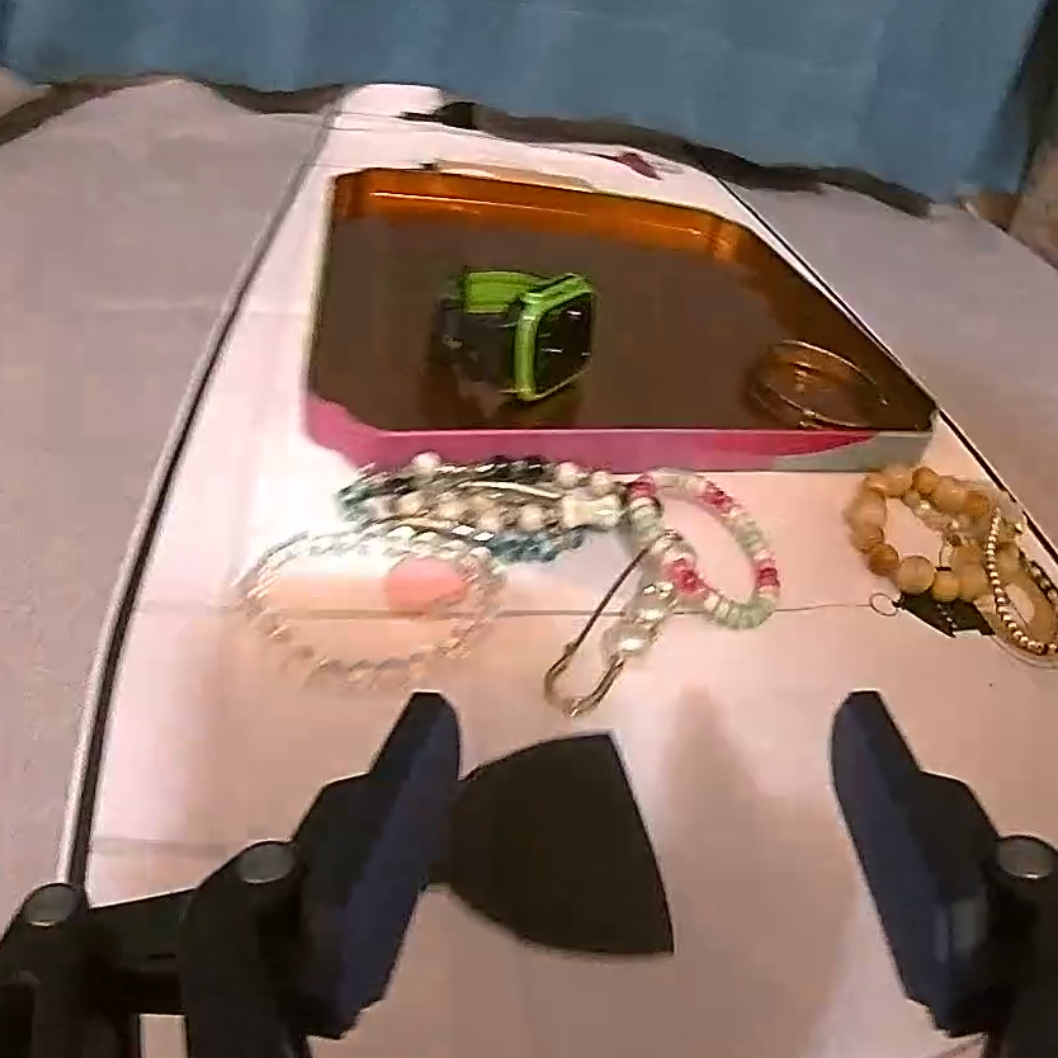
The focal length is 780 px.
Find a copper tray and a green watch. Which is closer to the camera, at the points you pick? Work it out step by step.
Copper tray: at (692, 293), depth ~ 40.7 cm
Green watch: at (523, 333), depth ~ 25.8 cm
Comparison: 25.8 < 40.7
Closer to the camera: green watch
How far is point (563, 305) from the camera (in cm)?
26.9
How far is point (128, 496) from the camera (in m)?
0.20
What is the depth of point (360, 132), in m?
0.52
